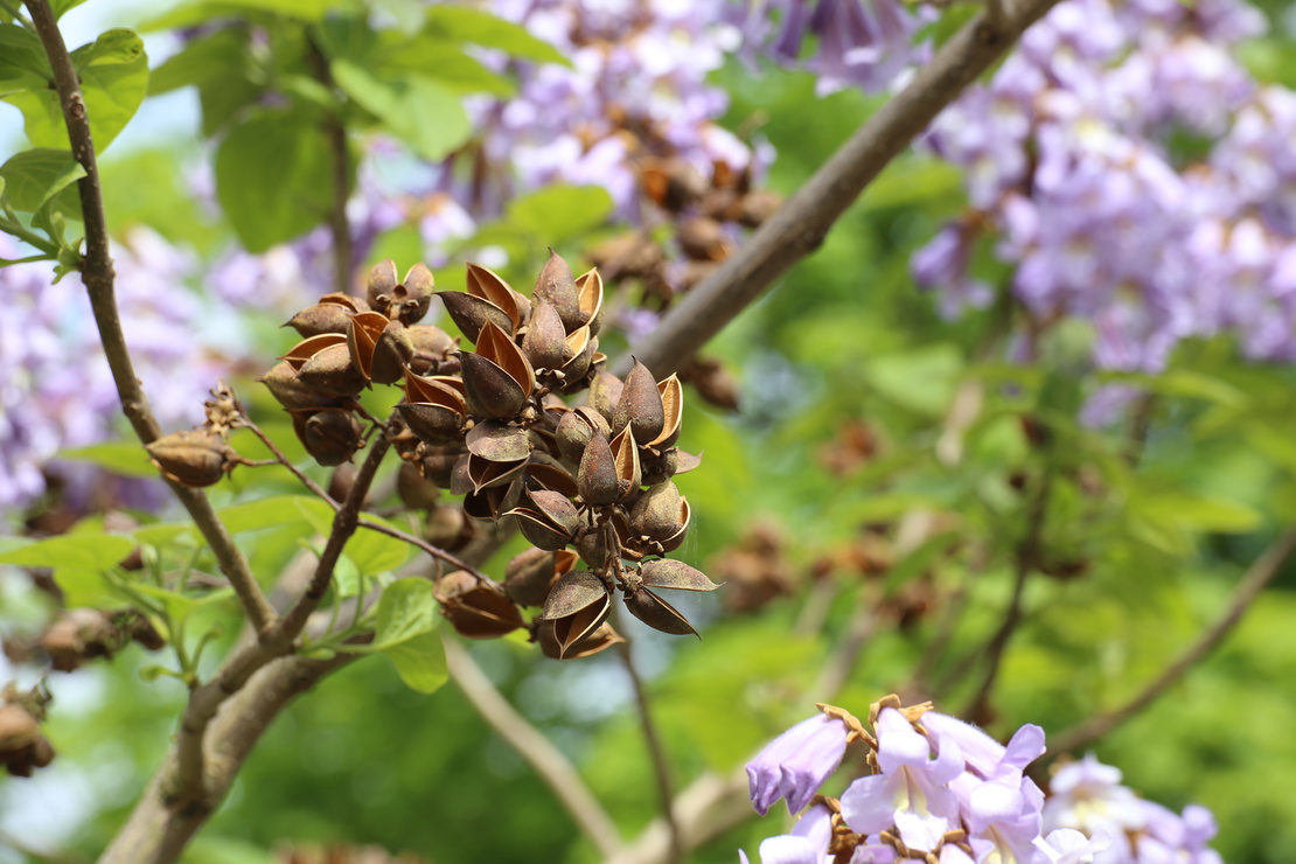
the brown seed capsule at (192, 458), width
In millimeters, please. 20 millimeters
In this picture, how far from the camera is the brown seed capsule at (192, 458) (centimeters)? 64.2 centimeters
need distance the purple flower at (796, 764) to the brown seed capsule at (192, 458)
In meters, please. 0.245 meters
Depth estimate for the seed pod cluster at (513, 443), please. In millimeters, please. 566 millimeters
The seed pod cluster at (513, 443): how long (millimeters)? 163 millimeters
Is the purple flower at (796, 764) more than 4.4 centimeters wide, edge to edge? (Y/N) N
